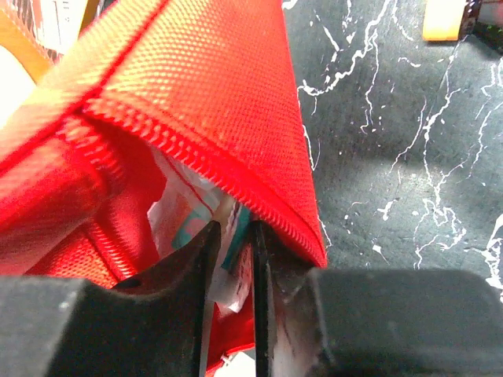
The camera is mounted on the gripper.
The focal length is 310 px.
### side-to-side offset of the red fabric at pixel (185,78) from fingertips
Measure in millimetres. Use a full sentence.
Laterally, the red fabric at pixel (185,78) lies away from the gripper tips by 7 mm left.

